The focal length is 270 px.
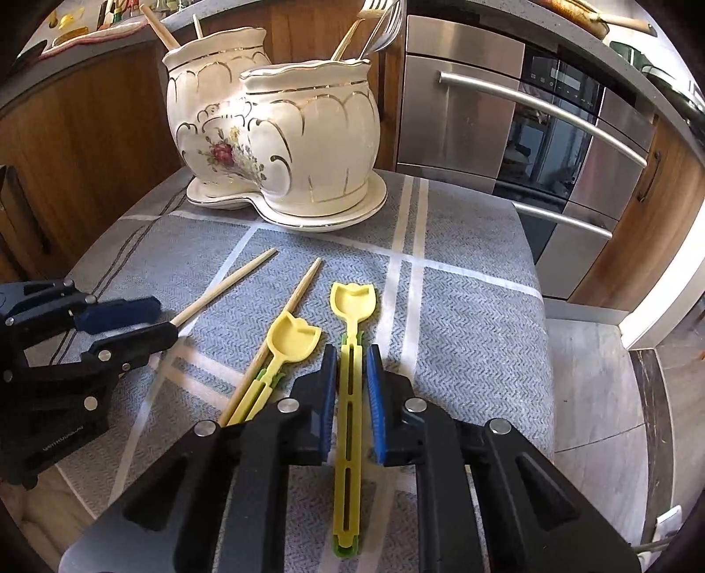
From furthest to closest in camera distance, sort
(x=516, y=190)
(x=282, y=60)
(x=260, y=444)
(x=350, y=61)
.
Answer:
(x=516, y=190) > (x=282, y=60) > (x=350, y=61) > (x=260, y=444)

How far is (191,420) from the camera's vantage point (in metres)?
0.106

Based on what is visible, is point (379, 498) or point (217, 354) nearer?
point (379, 498)

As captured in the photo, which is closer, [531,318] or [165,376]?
[165,376]

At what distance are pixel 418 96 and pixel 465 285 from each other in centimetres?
37.6

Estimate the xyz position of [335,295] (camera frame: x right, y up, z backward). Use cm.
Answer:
(-0.8, -0.4, -15.0)

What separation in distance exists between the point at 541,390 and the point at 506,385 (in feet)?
0.077

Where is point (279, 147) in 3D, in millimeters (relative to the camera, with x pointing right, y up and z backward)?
(-37, 75, -127)

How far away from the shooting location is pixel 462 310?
148 millimetres

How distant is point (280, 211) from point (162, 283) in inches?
4.03

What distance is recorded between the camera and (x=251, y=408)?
0.108m

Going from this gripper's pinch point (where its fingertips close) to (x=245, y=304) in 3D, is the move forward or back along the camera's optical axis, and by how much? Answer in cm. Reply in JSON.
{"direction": "forward", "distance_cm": 2.4}

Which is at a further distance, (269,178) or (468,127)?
(468,127)

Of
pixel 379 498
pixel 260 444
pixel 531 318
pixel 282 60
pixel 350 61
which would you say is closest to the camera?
pixel 260 444

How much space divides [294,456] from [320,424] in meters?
0.013

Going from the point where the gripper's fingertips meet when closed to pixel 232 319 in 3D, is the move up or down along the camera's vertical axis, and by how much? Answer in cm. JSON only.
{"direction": "up", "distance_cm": 1.9}

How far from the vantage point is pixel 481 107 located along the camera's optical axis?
34.5cm

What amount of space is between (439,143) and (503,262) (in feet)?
1.128

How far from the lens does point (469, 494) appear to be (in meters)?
0.043

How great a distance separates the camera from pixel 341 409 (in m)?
0.104

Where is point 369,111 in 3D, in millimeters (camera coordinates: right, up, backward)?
(11, 103, -133)

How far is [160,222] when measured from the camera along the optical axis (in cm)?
21.4

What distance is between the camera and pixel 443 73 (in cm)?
28.9

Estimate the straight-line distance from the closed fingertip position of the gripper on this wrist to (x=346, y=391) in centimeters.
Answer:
2.1

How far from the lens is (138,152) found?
1.155ft

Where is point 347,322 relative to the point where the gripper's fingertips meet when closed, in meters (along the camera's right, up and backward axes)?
(-0.002, 0.019, -0.010)

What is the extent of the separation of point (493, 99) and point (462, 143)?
10.7 cm
